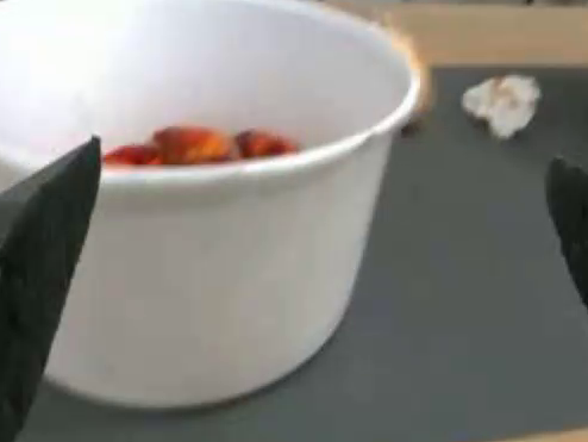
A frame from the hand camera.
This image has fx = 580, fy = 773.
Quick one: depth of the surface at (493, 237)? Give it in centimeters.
36.8 centimeters
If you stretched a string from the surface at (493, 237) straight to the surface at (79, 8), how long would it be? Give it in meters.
0.277 meters
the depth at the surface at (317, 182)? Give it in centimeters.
20.9 centimeters
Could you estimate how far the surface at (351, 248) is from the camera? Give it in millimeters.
250 millimeters
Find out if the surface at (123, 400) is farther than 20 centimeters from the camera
yes
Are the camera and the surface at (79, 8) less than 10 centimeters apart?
no
